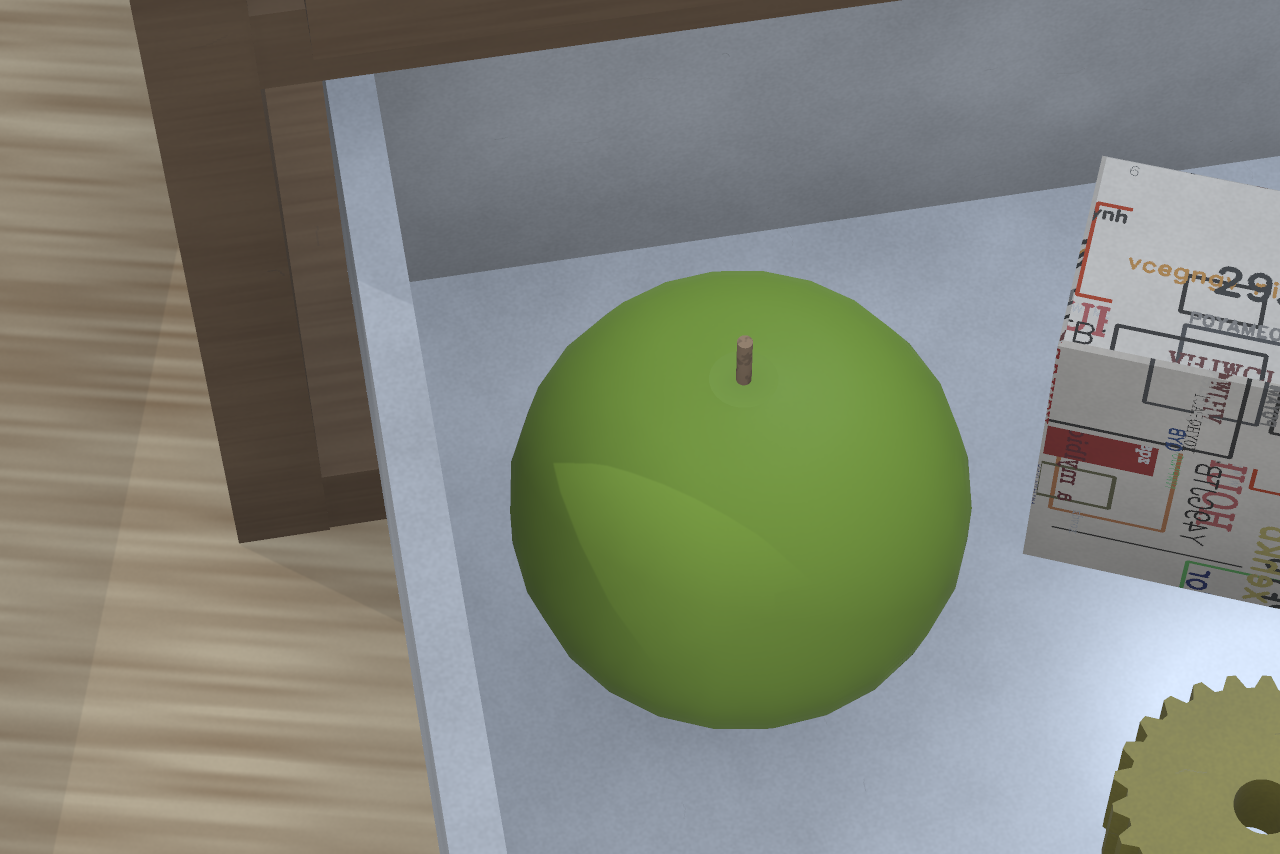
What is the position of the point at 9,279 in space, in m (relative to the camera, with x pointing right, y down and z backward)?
(-0.124, -0.029, -0.654)

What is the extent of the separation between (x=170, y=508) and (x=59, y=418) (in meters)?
0.03

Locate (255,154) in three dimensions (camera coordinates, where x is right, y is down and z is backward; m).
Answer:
(-0.061, -0.043, -0.527)

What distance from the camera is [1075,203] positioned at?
63.7 centimetres

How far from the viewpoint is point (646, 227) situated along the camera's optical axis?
62.6cm

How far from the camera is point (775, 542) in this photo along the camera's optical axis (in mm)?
520

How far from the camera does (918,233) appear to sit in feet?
2.08

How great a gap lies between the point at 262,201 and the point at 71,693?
115 millimetres

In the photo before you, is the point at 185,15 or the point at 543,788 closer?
the point at 185,15

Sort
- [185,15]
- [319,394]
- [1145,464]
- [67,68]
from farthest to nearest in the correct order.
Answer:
[67,68] > [319,394] > [1145,464] > [185,15]

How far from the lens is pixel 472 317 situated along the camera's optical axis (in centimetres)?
62.2

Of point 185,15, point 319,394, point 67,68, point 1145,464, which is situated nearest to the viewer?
point 185,15

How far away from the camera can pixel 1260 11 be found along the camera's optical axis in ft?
1.99

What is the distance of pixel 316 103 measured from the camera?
656mm

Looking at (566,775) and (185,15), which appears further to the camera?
(566,775)

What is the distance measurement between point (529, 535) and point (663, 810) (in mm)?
57

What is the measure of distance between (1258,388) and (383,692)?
6.68 inches

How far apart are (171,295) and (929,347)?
0.493 feet

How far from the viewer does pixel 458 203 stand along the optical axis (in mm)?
610

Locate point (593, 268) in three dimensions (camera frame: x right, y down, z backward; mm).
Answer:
(-9, -30, -629)

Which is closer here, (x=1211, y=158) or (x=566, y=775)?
(x=566, y=775)

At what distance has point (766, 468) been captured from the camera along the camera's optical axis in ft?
1.71

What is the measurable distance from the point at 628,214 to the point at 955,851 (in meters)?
0.14
